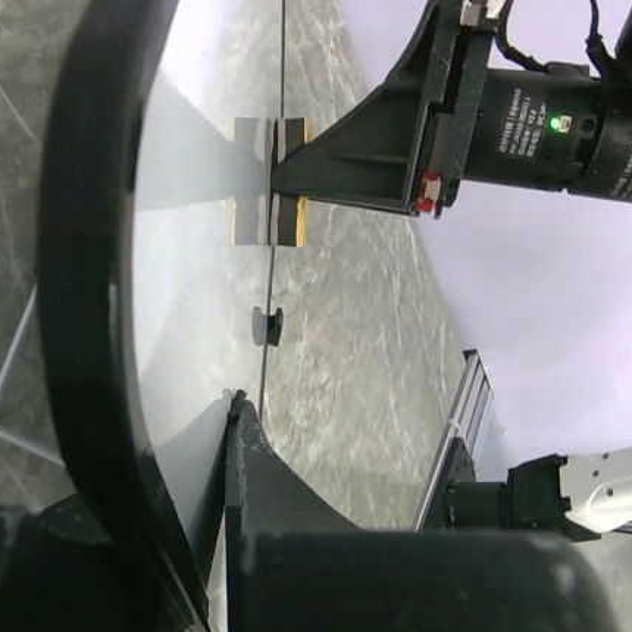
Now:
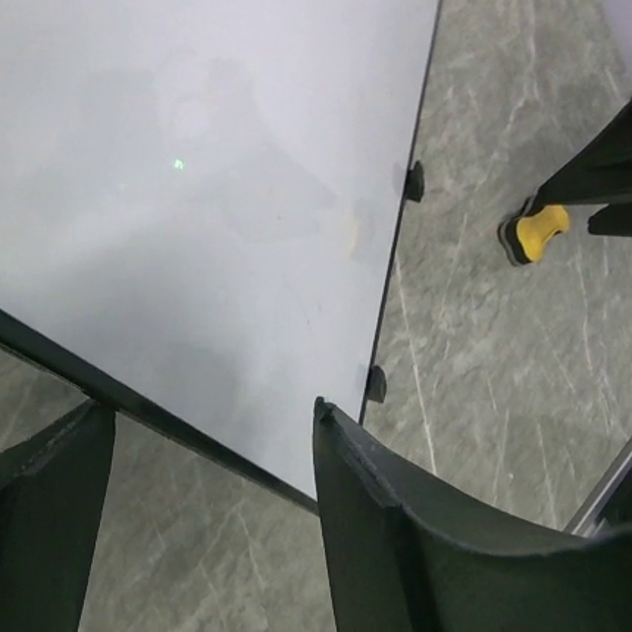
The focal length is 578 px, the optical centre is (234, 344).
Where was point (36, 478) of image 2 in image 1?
on the gripper
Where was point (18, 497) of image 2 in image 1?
on the gripper
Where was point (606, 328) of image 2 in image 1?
[404, 394]
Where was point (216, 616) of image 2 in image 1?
out of view
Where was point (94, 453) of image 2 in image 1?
on the gripper
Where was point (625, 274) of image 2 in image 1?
[411, 344]
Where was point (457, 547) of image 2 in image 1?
on the gripper
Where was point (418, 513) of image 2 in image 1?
on the gripper
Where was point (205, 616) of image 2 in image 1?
out of view
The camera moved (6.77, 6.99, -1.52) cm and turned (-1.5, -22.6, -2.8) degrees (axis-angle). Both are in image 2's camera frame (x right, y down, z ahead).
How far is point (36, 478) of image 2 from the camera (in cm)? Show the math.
Match in image 1: it moves with the camera, so can't triangulate
Depth by eye ≈ 9.2 cm
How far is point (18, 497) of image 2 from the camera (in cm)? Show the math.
Match in image 1: it moves with the camera, so can't triangulate
Depth by eye ≈ 8.5 cm
